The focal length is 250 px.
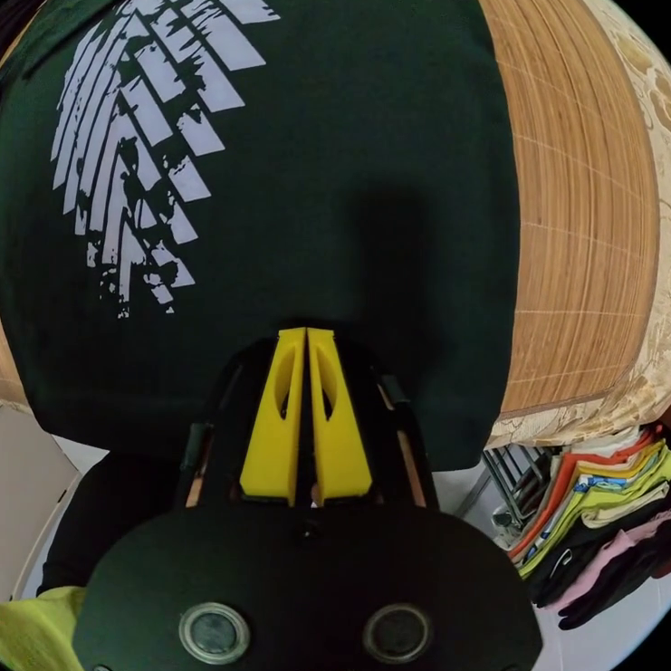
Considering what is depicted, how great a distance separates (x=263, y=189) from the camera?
127 millimetres

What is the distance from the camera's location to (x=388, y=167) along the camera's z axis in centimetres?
12.6

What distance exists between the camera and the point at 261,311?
0.155m

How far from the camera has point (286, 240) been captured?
139 mm

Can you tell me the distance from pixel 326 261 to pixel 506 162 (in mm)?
139

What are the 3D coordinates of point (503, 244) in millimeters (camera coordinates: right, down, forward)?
(112, -60, 141)

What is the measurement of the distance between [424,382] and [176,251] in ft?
0.637

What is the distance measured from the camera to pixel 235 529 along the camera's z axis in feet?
0.136

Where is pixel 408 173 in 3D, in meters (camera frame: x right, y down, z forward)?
(0.044, -0.093, 0.127)

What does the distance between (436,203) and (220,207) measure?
12.8 cm

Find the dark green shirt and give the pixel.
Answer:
(310, 127)

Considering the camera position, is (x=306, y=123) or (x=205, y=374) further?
(x=205, y=374)

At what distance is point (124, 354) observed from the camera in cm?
16.3

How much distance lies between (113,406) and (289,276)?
0.723 ft

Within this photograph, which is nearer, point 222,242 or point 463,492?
point 222,242

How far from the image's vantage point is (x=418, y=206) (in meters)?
0.135

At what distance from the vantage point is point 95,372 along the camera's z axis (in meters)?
0.169

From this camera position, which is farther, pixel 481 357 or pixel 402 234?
pixel 481 357

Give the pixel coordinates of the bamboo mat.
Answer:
[582,200]
